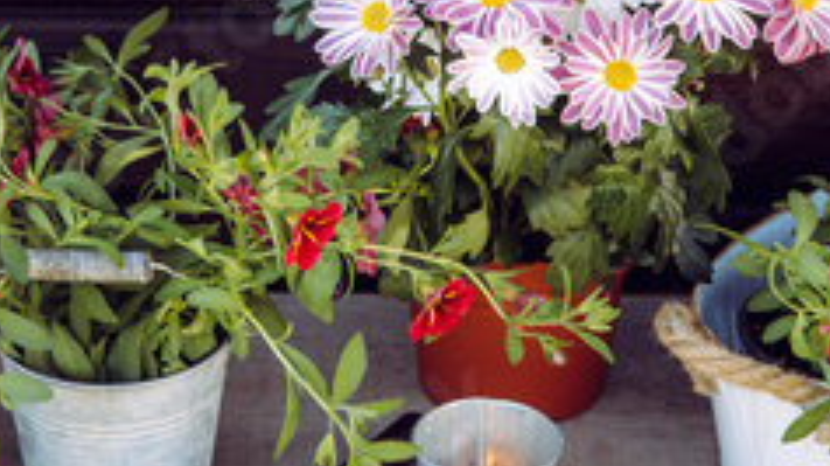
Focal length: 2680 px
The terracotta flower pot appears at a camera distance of 1.3 metres.
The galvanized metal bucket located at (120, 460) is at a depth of 1.2 metres.
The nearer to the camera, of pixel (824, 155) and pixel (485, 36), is pixel (485, 36).
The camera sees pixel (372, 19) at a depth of 1.2 metres.
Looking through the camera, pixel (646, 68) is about 1.2 metres away.
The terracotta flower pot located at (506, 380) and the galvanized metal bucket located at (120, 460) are 0.2 metres apart.
